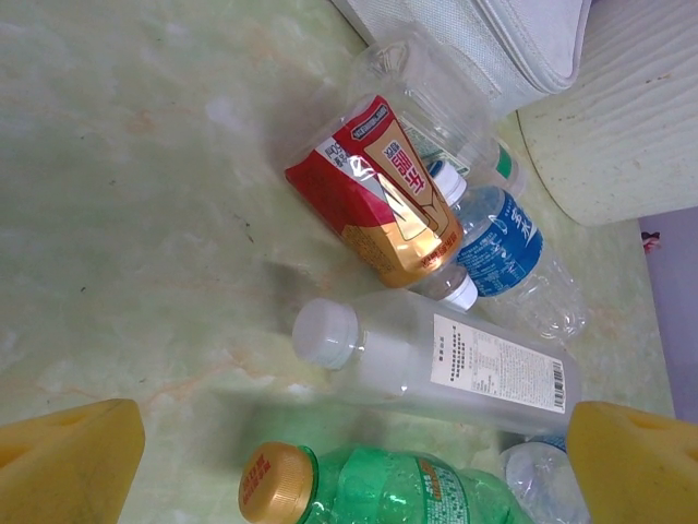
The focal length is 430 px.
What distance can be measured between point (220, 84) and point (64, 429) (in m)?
0.197

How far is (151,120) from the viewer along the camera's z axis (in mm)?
199

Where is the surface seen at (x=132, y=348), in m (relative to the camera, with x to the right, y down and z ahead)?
(-0.089, 0.036, 0.174)

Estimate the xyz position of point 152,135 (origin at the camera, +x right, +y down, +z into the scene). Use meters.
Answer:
(-0.092, -0.059, 0.198)

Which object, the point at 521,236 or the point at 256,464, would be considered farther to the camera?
the point at 521,236

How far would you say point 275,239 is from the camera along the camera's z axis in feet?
0.749

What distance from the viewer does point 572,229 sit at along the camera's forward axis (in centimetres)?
46.8

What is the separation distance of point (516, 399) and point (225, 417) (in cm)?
15.5

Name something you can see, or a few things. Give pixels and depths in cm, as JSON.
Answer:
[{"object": "flat white case", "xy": [513, 37], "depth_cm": 26.5}]

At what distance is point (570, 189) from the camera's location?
0.422 m

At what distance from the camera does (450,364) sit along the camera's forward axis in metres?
0.208

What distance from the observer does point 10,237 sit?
15.7 cm

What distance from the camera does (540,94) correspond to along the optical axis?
0.299m

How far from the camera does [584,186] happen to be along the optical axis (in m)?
0.411

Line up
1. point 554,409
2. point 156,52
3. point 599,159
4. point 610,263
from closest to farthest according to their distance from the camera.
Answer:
point 156,52 → point 554,409 → point 599,159 → point 610,263

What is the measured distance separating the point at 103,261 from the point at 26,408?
59mm

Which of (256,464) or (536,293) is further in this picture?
(536,293)

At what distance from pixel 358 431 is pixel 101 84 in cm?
21.2
